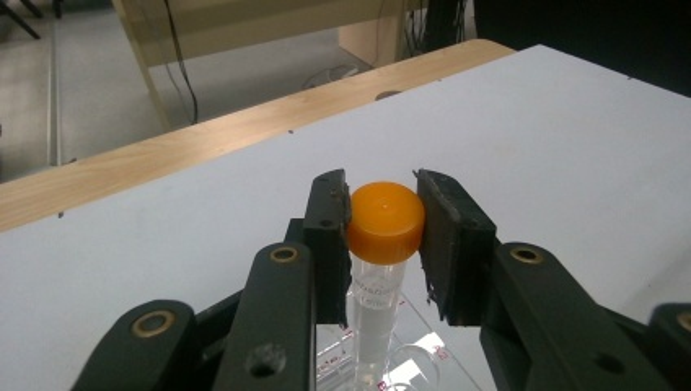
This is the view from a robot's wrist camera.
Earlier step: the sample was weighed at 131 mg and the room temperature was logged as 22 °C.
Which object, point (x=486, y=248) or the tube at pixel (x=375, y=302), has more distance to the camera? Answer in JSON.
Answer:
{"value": "tube at pixel (x=375, y=302)"}
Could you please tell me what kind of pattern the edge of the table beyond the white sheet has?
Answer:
Light wood grain
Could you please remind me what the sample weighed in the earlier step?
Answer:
The sample weighed 131 mg.
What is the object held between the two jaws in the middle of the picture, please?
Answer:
A capped plastic tube
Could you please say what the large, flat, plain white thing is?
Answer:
It is a white sheet or board covering most of the tabletop.
